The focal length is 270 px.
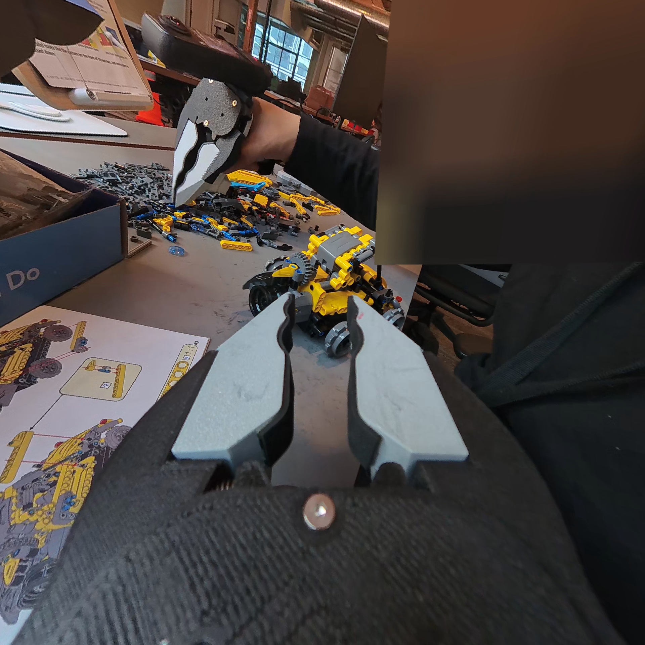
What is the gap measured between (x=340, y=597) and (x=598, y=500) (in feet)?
0.644

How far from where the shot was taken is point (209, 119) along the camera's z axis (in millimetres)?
314

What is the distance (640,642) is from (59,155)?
0.692 m

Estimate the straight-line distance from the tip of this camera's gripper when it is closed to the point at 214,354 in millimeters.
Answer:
75

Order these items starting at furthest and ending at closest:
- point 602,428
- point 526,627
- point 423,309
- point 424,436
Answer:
point 423,309 > point 602,428 > point 424,436 > point 526,627

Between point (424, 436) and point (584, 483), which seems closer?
point (424, 436)

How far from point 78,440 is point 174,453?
11.7cm

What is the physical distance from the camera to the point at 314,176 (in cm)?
39.4

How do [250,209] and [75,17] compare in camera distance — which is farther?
[250,209]

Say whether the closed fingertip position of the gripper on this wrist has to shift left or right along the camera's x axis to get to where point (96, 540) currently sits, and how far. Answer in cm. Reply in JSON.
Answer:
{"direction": "left", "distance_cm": 4.1}

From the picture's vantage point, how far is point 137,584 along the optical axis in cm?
4.1

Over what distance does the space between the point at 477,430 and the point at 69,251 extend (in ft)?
0.866

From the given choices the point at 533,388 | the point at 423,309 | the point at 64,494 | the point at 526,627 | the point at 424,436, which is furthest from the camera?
the point at 423,309

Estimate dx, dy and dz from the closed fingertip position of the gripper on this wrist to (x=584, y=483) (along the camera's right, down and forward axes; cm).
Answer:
(15.3, 10.9, 0.5)

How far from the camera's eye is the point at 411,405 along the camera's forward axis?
75 millimetres

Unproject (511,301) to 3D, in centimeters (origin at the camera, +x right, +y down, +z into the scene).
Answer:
(18.4, -2.0, 26.4)

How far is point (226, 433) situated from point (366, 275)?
24.1 centimetres

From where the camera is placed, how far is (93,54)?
420 mm

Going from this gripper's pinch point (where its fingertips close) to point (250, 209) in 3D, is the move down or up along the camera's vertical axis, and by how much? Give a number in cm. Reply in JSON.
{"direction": "up", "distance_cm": 17.7}

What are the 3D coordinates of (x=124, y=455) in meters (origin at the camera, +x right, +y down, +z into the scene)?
(-0.046, 0.031, 0.063)

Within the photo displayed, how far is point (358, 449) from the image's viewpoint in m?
0.075

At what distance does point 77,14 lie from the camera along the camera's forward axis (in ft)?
0.494

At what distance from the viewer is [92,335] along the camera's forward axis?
185 millimetres

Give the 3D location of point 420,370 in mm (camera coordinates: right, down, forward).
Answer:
(31, 15, 86)

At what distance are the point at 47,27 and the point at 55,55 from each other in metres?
0.323

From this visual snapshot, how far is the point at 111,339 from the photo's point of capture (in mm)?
189

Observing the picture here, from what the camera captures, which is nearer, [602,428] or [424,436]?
[424,436]
